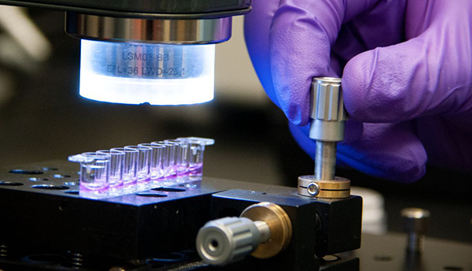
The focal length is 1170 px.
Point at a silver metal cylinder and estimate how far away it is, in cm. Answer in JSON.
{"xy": [149, 30], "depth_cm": 28.8}
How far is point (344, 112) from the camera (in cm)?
30.9
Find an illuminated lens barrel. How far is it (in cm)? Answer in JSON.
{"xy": [146, 72], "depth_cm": 29.6}
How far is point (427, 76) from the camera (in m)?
0.326
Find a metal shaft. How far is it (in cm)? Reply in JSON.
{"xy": [325, 160], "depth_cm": 31.1}
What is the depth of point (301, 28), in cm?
32.8
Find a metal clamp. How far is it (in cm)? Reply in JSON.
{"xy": [324, 187], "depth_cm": 30.7}
